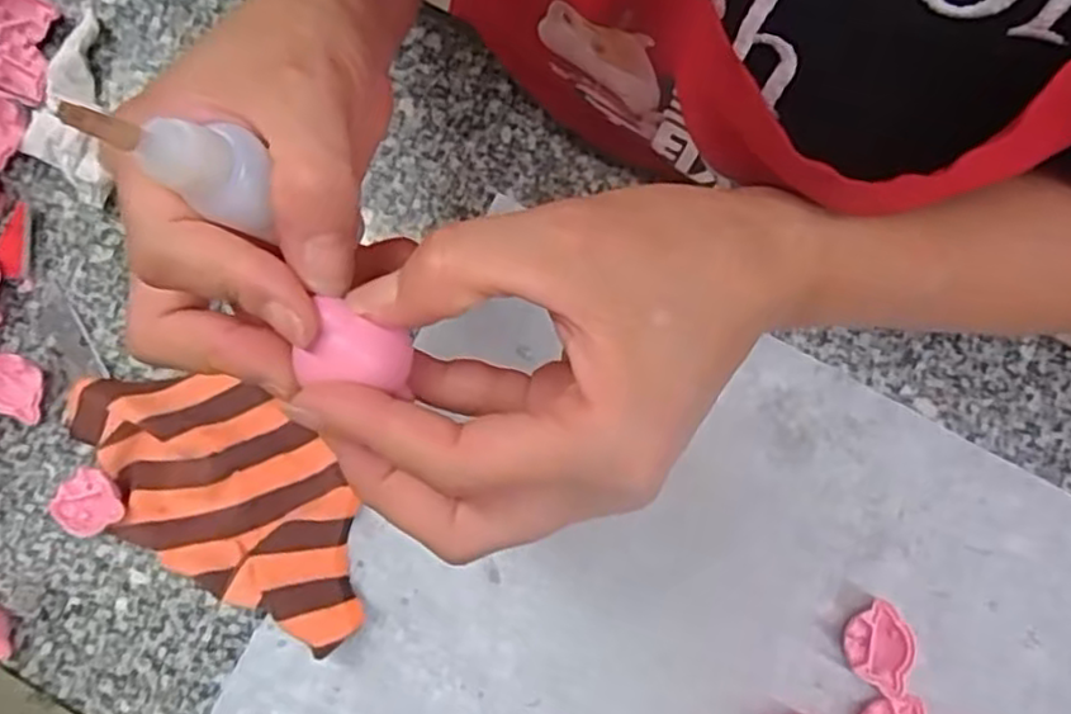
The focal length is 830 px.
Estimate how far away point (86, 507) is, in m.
0.367
